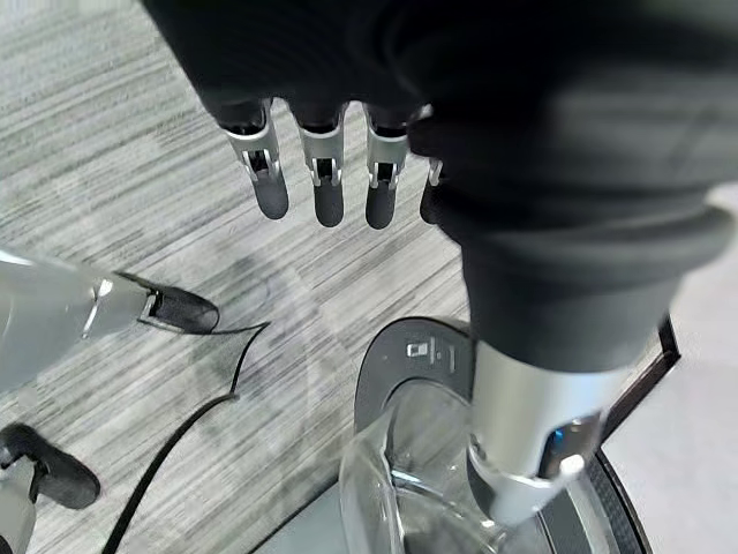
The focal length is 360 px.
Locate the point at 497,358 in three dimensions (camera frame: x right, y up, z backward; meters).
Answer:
(0.026, -0.013, -0.077)

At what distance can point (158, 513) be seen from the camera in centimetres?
65.1

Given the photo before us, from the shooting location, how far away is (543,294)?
60 mm

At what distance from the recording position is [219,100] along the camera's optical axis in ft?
0.284

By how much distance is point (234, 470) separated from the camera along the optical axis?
2.286 feet

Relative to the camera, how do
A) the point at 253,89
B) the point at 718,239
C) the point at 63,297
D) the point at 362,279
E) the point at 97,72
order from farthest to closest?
the point at 362,279 → the point at 97,72 → the point at 63,297 → the point at 253,89 → the point at 718,239

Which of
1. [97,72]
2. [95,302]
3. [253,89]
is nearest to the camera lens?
[253,89]

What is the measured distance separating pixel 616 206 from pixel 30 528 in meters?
0.711

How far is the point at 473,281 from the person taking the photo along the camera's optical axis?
0.238 feet

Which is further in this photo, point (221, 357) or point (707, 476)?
point (707, 476)

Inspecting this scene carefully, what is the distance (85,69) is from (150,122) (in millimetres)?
101

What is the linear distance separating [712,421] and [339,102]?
1415mm

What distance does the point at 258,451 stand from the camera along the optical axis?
0.711 metres

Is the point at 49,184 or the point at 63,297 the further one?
the point at 49,184

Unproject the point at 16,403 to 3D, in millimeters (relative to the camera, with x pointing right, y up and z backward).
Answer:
(-552, -162, -551)

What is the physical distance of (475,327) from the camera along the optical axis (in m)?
0.080

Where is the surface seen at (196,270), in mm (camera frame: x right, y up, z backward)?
(-304, 46, -613)

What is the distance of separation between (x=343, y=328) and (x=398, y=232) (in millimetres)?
230

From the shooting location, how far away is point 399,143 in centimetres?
14.8

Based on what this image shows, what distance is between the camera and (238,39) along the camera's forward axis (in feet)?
0.199

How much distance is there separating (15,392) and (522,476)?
0.749m

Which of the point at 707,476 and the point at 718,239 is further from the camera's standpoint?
the point at 707,476

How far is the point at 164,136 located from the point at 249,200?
0.151 metres
